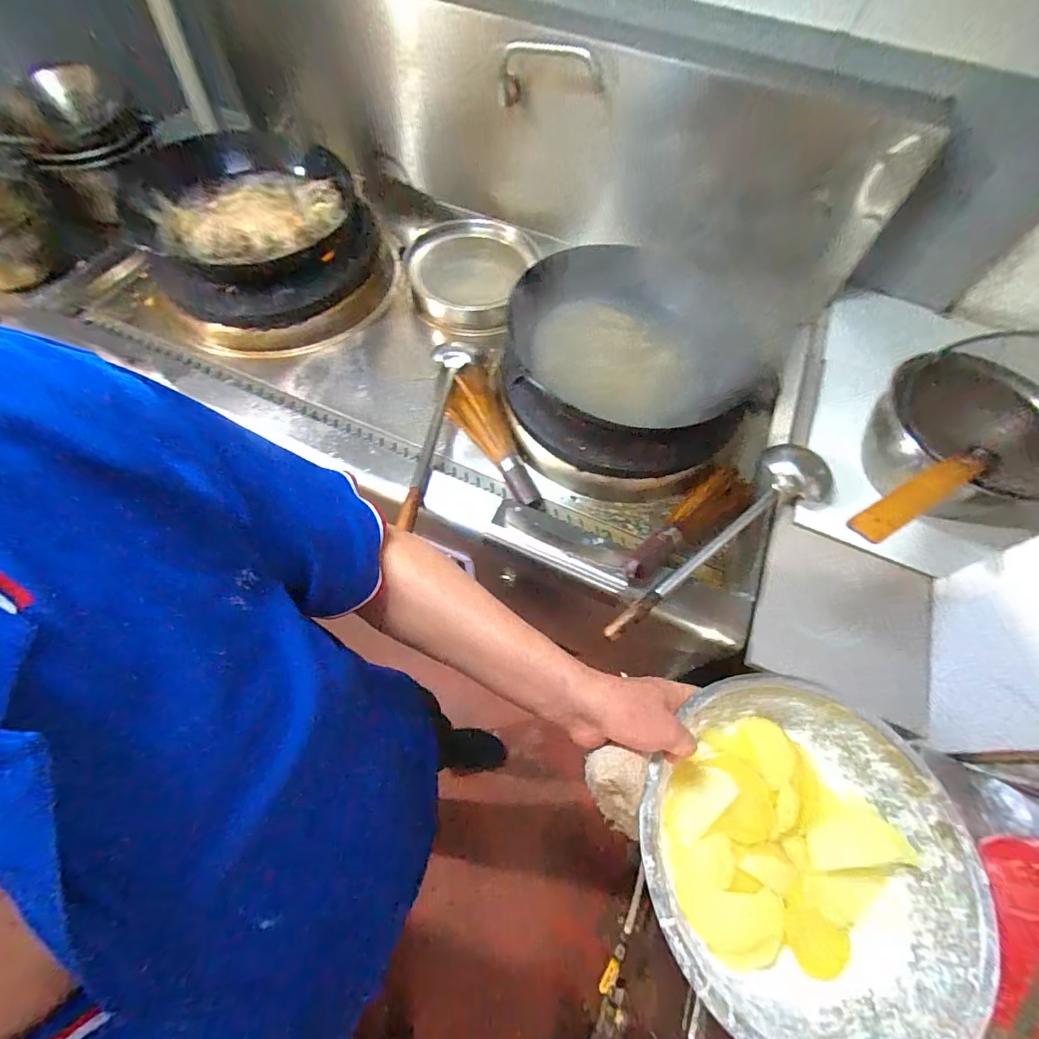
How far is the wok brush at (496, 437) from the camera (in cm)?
86.7
